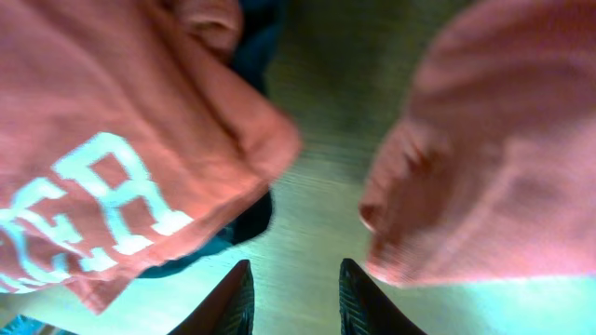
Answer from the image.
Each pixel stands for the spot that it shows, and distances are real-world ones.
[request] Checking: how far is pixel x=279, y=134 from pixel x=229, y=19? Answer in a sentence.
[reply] My estimate is 0.053 meters.
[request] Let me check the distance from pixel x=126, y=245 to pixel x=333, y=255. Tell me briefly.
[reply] About 0.157 meters.
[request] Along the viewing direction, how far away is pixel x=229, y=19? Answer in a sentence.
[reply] It's 0.114 meters away.
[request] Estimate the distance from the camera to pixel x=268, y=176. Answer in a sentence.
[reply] That's 0.151 meters.
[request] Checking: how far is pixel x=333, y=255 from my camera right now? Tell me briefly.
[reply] Depth: 0.244 meters.
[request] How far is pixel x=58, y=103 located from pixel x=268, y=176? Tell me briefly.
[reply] Around 0.089 meters.
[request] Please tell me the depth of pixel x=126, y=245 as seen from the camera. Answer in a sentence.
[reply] The depth is 0.133 meters.
